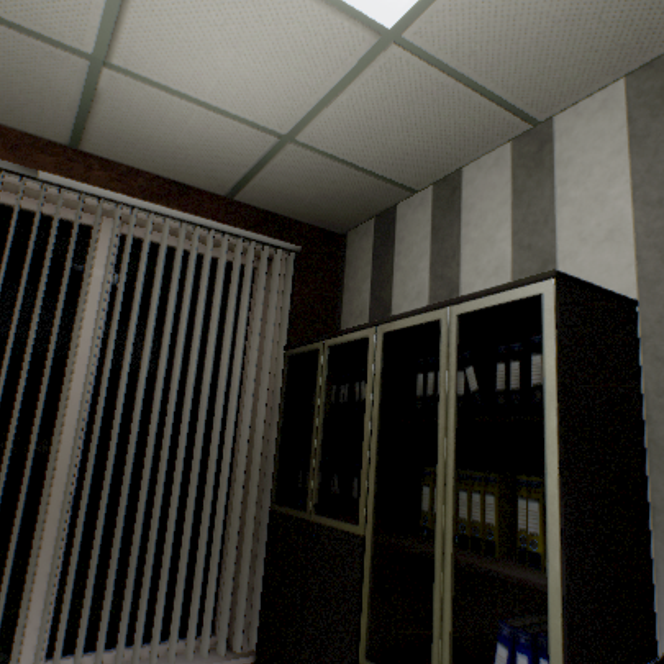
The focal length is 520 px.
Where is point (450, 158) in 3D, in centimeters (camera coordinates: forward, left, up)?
(310, -72, 105)

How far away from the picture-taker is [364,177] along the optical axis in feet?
11.2

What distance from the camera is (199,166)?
349 cm

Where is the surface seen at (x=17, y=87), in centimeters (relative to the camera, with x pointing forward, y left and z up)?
(287, 162, 127)

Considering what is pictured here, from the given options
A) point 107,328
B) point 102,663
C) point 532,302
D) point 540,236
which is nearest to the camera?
point 532,302

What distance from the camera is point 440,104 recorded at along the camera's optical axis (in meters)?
2.62

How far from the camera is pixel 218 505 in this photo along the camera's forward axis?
3468 mm

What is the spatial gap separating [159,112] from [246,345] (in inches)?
67.6

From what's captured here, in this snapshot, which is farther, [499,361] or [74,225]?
[74,225]

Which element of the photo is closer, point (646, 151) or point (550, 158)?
point (646, 151)

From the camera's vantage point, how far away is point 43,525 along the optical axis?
9.65 feet

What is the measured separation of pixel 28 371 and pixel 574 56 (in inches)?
134

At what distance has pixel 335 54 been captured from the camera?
2375 millimetres

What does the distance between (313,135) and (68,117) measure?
139cm

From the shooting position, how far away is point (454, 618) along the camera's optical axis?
2.60m

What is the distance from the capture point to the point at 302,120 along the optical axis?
9.53ft

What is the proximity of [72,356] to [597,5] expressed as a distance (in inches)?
122

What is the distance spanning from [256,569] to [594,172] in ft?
10.2

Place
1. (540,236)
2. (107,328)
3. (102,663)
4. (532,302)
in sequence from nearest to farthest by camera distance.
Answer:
(532,302)
(540,236)
(102,663)
(107,328)

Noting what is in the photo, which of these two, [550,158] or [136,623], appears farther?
[136,623]

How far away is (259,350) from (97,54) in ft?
6.97

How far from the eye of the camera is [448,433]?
7.02ft

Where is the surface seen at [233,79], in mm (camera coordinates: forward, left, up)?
(2616, 472, 1243)
